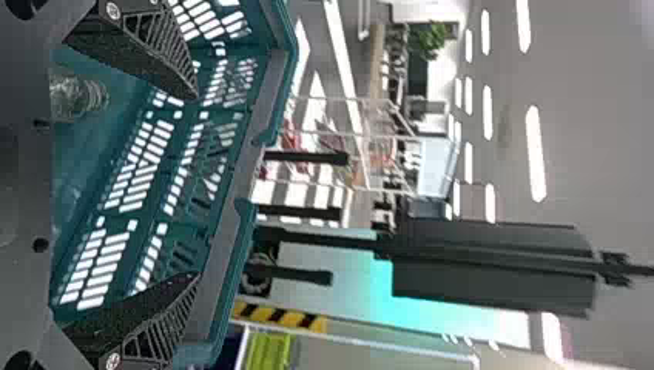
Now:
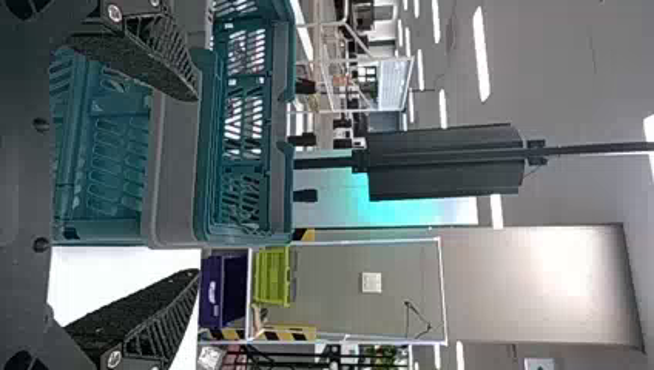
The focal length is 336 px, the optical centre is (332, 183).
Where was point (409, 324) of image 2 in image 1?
out of view
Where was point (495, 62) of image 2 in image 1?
[552, 162]
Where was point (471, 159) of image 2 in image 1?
[524, 265]
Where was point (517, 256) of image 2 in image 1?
out of view
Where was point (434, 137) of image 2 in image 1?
[477, 231]
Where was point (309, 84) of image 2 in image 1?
[343, 155]
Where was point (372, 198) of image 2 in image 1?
[396, 292]
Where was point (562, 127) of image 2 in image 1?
[639, 242]
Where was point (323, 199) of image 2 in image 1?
[338, 285]
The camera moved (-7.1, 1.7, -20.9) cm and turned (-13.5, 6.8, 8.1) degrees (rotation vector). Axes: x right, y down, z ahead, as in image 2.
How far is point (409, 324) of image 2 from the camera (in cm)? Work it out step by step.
Match in image 1: out of view, so can't triangulate
Depth by eye ≈ 208.2 cm
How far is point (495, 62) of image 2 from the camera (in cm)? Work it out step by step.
Match in image 1: (552, 162)
Lens distortion: small
Corrected for the turn = (552, 162) rotated by (13.5, -6.8, -8.1) degrees = (498, 56)
Shift in y = 56 − 62 = -6 px, too small to triangulate
Depth by eye ≈ 398.8 cm
